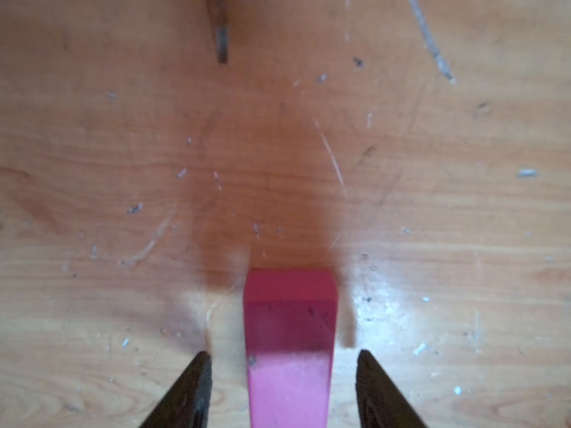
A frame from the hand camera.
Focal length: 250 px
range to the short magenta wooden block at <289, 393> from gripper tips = 0.4 in
